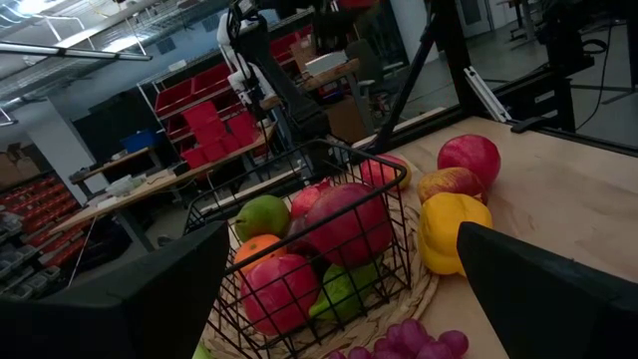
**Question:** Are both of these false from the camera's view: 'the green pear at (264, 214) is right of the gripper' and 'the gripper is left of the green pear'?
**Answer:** yes

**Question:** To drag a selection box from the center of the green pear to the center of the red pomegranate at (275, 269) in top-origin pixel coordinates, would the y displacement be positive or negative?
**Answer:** positive

